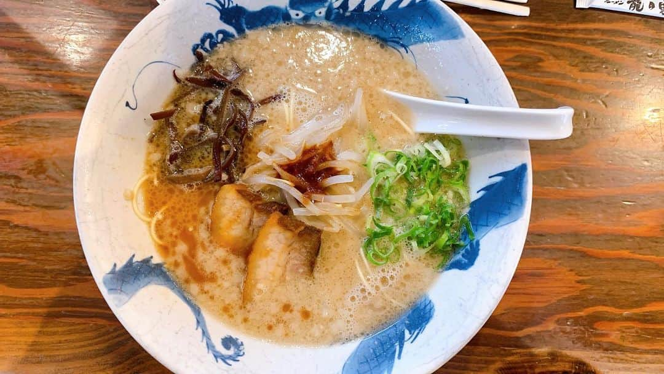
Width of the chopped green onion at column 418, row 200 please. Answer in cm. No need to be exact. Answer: 6 cm
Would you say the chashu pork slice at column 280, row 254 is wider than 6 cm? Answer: no
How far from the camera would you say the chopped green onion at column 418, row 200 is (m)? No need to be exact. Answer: 0.25 m
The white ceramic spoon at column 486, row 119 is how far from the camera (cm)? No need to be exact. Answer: 23 cm
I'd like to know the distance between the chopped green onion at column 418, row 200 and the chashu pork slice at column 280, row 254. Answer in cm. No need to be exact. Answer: 8 cm
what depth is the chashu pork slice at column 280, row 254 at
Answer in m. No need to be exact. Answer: 0.24 m
